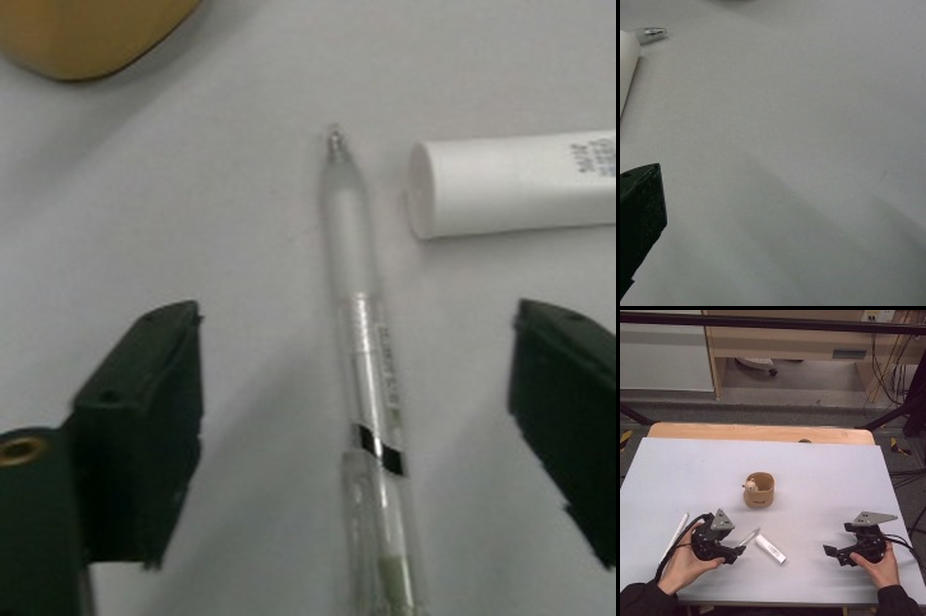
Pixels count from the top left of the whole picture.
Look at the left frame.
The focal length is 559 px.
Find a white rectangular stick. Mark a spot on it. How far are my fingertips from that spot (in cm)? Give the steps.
Where the fingertips would meet: pixel (345, 345), depth ≈ 11.4 cm
White rectangular stick: pixel (586, 178), depth ≈ 13.5 cm
Ahead = object depth - fingertip depth = 13.5 - 11.4 = 2.1 cm
Right of the fingertips ≈ 6.0 cm
Down from the fingertips ≈ -3.9 cm
Straight-line distance = √(ahead² + right² + down²) = √(2.1² + 6.0² + (-3.9)²) = 7.5 cm
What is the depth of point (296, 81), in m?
0.172
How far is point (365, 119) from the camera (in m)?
0.167
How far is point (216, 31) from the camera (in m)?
0.180
